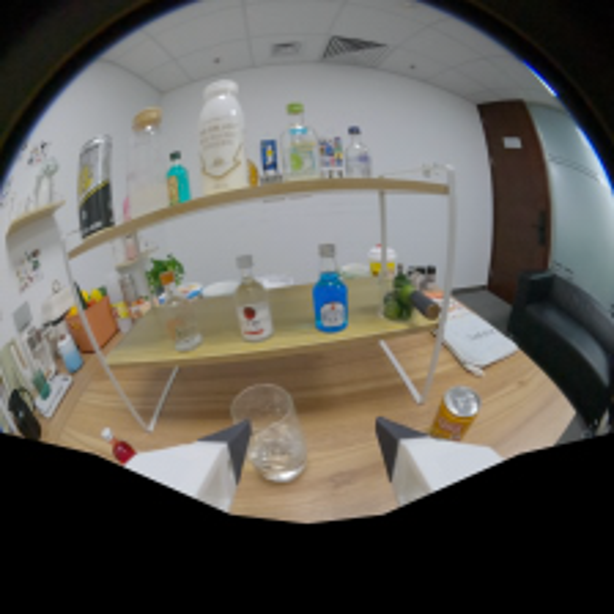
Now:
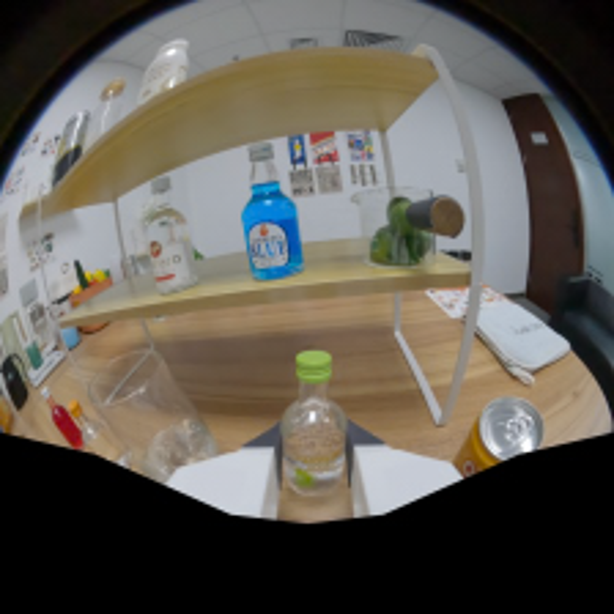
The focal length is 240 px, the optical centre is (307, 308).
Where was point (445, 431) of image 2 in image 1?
[424, 408]
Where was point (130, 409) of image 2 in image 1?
[282, 423]
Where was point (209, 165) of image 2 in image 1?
hidden
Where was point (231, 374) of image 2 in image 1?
[265, 383]
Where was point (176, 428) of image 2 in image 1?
[297, 427]
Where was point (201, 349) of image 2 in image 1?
[227, 364]
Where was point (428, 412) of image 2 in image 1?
[412, 397]
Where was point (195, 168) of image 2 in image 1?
hidden
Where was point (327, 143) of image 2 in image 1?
hidden
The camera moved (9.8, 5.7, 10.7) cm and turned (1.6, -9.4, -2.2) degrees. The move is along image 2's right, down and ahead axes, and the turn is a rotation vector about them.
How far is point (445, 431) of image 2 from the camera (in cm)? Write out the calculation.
Same point in image 1: (424, 408)
Lens distortion: too large to triangulate
Depth ≈ 18.6 cm
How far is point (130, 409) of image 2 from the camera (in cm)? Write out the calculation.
Same point in image 1: (282, 423)
Lens distortion: too large to triangulate
Depth ≈ 9.0 cm
